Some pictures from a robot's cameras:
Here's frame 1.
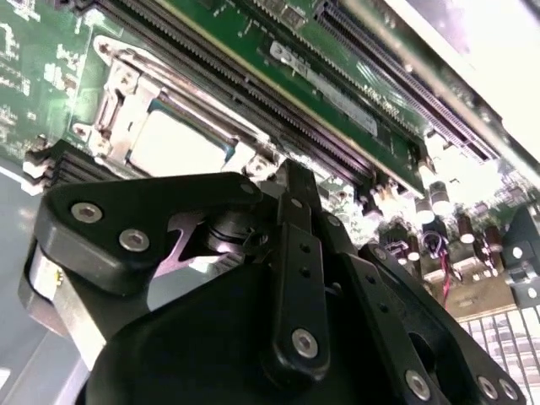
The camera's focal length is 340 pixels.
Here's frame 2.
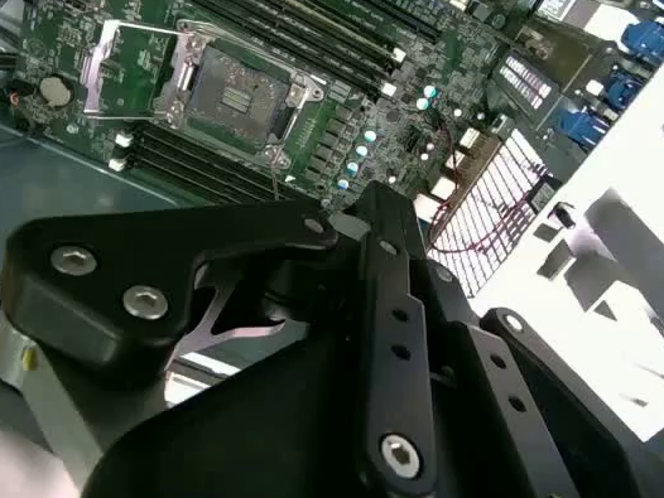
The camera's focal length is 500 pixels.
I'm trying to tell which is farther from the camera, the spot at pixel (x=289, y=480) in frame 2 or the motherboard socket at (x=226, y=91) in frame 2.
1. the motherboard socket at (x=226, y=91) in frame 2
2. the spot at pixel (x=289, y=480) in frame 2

1

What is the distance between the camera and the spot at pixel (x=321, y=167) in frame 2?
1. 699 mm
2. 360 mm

2

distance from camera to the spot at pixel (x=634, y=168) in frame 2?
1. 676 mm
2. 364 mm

2

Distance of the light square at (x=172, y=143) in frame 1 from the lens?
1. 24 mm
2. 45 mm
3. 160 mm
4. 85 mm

3

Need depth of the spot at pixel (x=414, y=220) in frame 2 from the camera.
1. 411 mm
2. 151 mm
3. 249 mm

2

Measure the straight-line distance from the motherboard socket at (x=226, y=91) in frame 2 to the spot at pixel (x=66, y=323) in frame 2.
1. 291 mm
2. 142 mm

1

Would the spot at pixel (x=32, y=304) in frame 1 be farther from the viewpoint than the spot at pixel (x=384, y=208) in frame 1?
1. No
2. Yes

1

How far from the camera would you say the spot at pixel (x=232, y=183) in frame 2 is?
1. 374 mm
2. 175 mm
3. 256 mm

1

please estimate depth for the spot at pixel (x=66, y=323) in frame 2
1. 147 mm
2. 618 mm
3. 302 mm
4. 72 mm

4

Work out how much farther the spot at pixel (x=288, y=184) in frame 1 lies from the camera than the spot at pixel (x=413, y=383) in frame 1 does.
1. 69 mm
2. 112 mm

1

